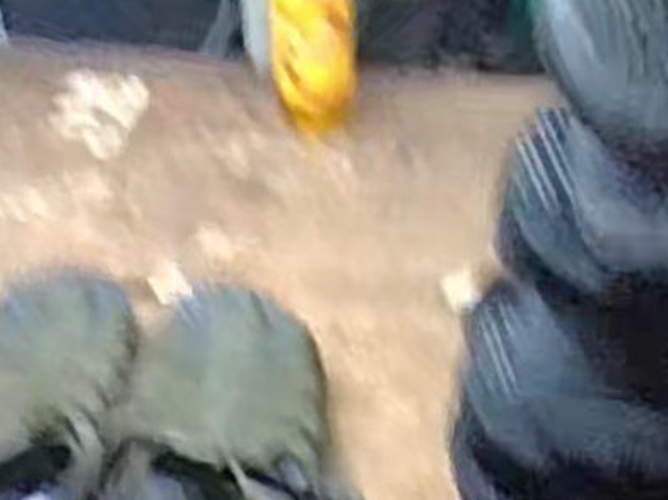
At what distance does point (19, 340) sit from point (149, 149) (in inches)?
10.30

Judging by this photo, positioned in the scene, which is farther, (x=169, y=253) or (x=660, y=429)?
(x=169, y=253)

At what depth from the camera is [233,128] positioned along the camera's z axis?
0.98 meters

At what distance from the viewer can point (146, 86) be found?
103.4cm

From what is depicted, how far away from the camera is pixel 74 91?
103.7cm

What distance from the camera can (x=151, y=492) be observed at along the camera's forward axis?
0.66 metres

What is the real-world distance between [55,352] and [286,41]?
29.9cm

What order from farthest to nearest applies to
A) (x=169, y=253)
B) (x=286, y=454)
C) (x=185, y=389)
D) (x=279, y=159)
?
(x=279, y=159), (x=169, y=253), (x=185, y=389), (x=286, y=454)

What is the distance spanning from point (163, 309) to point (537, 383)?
1.020 ft

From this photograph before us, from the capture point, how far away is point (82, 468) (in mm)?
633

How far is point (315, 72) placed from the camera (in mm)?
921

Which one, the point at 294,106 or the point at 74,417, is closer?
the point at 74,417

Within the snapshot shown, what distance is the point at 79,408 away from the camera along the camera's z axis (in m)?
0.66

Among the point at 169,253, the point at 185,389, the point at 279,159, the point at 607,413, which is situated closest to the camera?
the point at 607,413

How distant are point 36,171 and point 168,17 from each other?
29.52 inches

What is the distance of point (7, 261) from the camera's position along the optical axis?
869 millimetres

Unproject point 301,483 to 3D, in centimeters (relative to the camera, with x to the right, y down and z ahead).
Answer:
(-1.6, 11.6, 63.5)

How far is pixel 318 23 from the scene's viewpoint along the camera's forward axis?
910 millimetres

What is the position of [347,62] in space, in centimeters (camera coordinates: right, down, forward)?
(1.0, -13.5, 92.4)

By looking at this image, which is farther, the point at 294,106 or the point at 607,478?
the point at 294,106

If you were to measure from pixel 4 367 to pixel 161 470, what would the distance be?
0.13 m

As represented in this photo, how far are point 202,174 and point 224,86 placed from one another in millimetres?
111

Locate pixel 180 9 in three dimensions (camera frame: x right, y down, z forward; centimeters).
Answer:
(-20.0, -31.2, 167.4)
